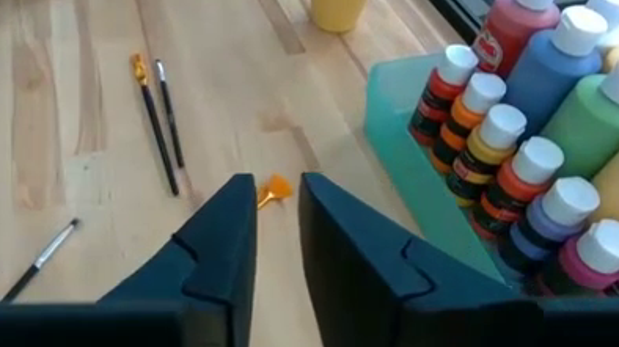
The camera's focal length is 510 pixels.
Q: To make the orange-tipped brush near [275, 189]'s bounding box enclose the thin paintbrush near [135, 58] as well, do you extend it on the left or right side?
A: left
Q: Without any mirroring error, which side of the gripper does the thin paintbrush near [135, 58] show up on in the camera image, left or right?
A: left
